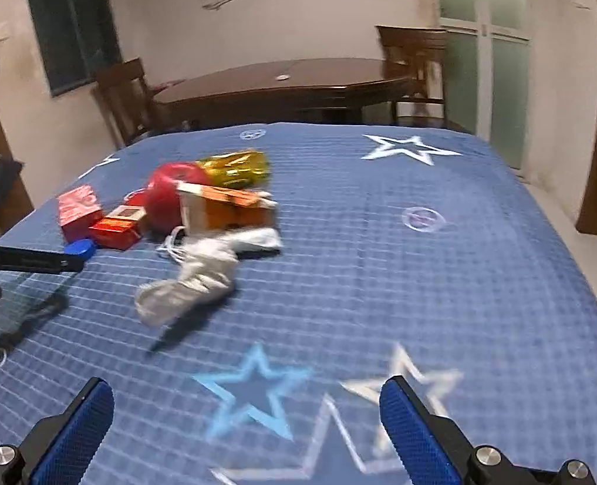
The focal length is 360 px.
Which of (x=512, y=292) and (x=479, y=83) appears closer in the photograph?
(x=512, y=292)

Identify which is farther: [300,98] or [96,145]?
[96,145]

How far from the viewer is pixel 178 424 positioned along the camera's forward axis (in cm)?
18.2

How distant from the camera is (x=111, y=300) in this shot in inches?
11.17

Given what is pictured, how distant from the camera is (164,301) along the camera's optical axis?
9.40 inches

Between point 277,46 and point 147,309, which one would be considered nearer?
point 147,309

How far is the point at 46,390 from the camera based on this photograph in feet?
0.653

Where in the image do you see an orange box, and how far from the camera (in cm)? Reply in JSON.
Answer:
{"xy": [232, 208], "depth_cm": 34.0}

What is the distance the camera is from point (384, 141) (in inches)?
22.70

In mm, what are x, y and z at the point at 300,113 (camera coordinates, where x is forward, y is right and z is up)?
(1113, 16, 415)

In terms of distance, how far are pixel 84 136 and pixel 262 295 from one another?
1866 mm

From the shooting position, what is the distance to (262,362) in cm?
22.2

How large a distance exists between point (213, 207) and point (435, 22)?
7.087 feet

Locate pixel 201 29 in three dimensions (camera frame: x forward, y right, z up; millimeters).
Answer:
(2003, -576, 1416)

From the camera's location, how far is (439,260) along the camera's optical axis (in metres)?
0.301

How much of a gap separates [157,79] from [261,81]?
4.617 ft

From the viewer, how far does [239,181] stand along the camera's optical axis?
1.483ft

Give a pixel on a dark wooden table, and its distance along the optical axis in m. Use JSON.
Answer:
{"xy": [282, 85], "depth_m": 1.127}

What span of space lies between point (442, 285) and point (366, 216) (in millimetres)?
124
